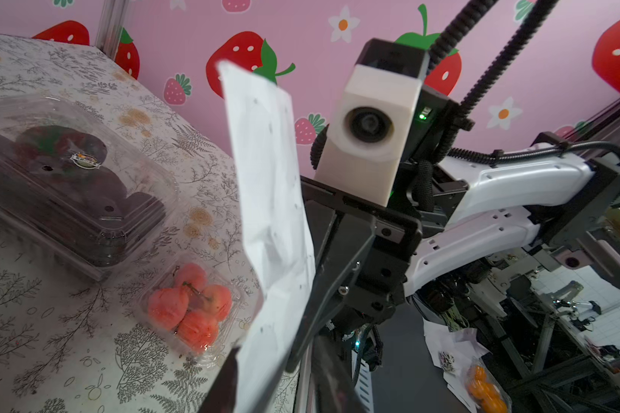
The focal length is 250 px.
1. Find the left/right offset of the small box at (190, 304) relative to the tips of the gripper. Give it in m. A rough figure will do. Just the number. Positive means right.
-0.10
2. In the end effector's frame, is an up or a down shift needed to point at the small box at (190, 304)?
down
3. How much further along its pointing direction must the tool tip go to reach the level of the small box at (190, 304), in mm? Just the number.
137
